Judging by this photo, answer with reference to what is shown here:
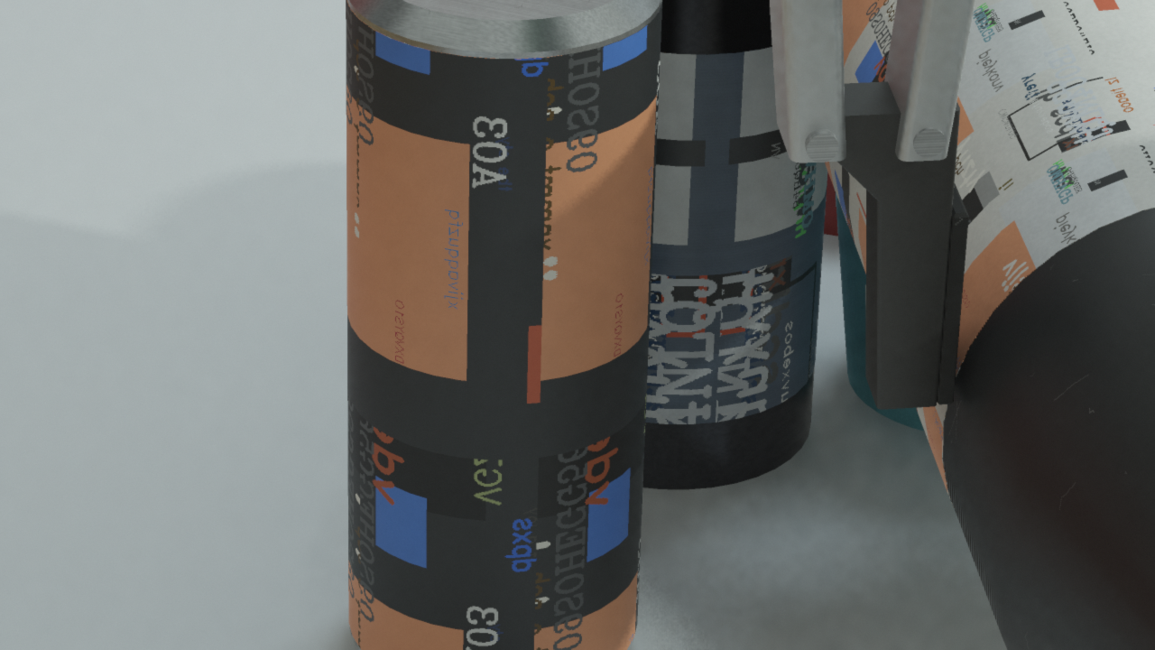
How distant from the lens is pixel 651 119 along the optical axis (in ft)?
2.006

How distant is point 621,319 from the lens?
621 millimetres

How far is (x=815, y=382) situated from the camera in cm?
76.0

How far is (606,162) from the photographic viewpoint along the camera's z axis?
1.976 ft

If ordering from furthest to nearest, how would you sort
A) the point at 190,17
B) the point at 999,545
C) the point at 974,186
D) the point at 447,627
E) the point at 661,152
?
the point at 190,17 → the point at 661,152 → the point at 447,627 → the point at 974,186 → the point at 999,545

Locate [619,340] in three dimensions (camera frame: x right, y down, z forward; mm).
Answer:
(7, 3, 622)

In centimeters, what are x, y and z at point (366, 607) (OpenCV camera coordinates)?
(-3.8, 5.1, 65.1)

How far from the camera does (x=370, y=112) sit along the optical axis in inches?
23.74

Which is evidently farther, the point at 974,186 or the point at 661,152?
the point at 661,152

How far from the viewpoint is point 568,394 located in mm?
619

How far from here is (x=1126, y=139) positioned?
53.9cm

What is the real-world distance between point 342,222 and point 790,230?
15.0 cm

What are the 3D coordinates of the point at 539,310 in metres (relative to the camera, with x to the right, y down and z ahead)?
(-0.006, -0.002, 0.609)

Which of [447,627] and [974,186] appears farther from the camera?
[447,627]

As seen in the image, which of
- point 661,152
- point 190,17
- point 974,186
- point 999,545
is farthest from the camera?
point 190,17

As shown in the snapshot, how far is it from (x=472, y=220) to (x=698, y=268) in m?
0.104

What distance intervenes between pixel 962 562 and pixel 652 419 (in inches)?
2.63

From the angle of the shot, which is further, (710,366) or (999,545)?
(710,366)

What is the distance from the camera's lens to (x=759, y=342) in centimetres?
70.9

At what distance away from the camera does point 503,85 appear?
58.8 cm

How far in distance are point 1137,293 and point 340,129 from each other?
15.05 inches

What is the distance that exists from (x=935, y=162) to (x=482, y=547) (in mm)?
152

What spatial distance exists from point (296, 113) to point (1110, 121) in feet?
1.173
